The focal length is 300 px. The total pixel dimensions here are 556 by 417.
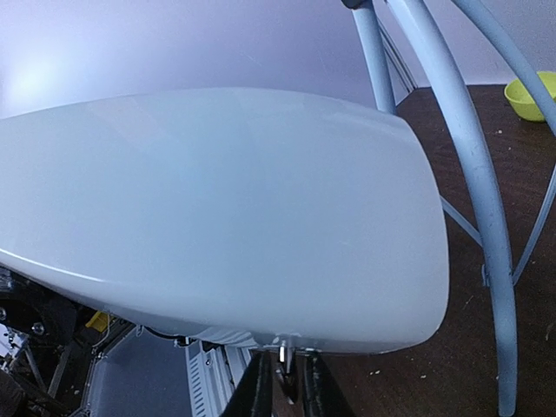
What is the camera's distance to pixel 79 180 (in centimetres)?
7.1

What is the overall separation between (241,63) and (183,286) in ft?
2.210

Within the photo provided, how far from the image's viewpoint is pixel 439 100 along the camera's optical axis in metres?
0.106

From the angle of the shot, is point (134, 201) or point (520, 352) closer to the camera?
point (134, 201)

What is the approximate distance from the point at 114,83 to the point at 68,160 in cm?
63.2

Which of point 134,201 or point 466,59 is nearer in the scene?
point 134,201

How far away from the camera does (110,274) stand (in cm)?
6.2

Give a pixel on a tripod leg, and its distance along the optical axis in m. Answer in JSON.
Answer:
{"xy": [473, 174], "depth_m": 0.106}

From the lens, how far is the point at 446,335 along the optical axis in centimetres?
24.1

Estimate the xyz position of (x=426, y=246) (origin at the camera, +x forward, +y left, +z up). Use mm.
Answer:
(71, -38, -10)

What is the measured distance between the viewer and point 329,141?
0.081m

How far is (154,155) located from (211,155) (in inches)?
0.65

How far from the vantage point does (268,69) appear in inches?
25.76

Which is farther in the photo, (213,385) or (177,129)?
(213,385)

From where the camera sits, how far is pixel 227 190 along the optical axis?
7.2 centimetres

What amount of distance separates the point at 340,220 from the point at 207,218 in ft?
0.106

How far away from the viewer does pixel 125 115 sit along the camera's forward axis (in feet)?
0.268

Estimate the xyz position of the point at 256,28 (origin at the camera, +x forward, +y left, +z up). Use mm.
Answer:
(617, 61, 427)
